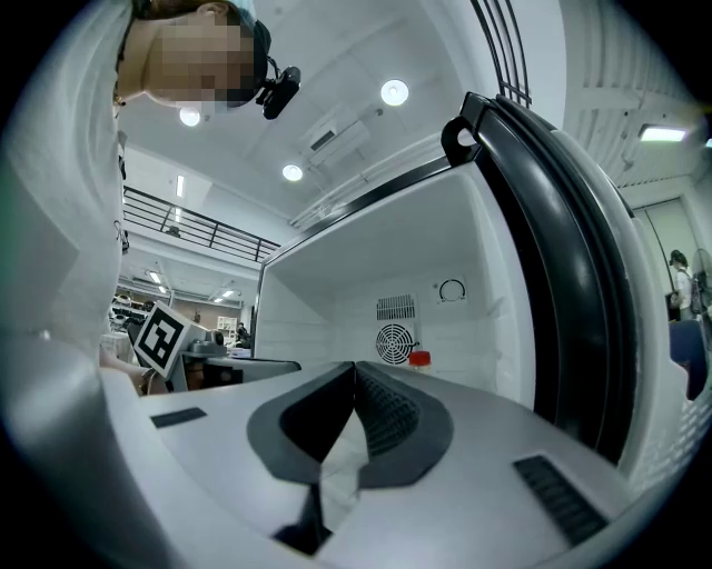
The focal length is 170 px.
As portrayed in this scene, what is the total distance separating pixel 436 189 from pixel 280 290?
329 millimetres

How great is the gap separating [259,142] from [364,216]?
4.562 m

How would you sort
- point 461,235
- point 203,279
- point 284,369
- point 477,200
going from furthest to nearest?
point 203,279 > point 461,235 > point 284,369 > point 477,200

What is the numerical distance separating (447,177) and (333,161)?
462.3 cm

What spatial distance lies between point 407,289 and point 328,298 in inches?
7.89

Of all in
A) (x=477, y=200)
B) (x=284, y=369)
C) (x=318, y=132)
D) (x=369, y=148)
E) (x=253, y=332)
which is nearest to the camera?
(x=477, y=200)

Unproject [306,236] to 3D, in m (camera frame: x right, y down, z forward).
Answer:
(-0.074, -0.065, 0.238)

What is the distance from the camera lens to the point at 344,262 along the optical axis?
0.273 meters

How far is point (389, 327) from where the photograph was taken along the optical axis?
1.125 feet

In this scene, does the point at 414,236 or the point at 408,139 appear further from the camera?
the point at 408,139

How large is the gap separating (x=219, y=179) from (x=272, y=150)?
67.17 inches

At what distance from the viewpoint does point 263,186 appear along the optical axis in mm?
4011

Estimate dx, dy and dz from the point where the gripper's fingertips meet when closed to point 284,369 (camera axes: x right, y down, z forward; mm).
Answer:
(-67, 39, 46)

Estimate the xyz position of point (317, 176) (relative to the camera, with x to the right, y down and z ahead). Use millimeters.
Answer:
(-1061, -2843, 4084)

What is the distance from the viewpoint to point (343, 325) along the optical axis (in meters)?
0.426

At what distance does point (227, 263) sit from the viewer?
11.443 feet

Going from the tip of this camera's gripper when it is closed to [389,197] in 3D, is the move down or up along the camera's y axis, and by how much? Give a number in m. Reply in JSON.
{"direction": "up", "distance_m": 0.135}

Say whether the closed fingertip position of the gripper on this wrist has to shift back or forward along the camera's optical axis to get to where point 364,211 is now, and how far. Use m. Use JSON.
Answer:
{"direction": "forward", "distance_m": 0.066}

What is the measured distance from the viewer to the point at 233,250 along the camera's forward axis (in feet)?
11.869

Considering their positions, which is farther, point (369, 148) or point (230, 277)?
point (230, 277)

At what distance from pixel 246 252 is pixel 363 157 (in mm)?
3854

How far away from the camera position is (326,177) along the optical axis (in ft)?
13.665

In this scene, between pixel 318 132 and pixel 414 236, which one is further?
pixel 318 132

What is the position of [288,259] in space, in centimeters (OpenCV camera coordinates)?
(-11.6, -3.6, 27.4)

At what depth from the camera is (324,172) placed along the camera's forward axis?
402.4cm

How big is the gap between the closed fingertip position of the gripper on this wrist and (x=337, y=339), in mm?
336

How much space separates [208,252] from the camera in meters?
3.041
